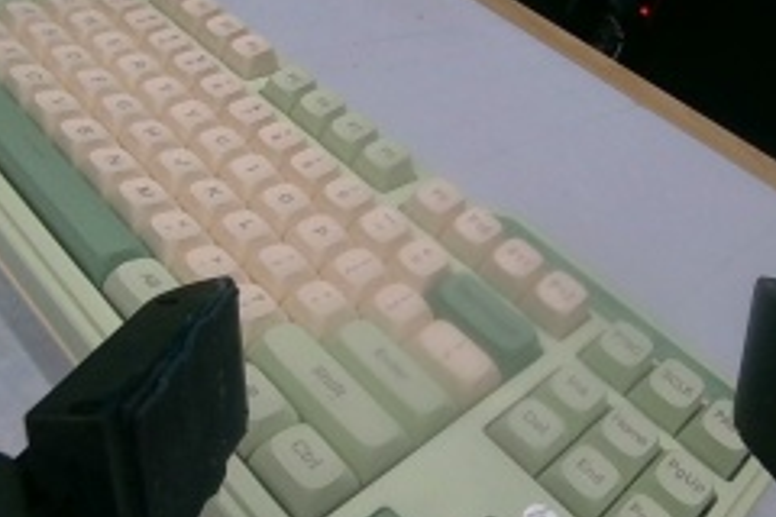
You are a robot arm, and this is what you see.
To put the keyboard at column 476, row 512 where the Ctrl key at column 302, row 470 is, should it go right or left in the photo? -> Left.
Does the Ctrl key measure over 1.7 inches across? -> No.
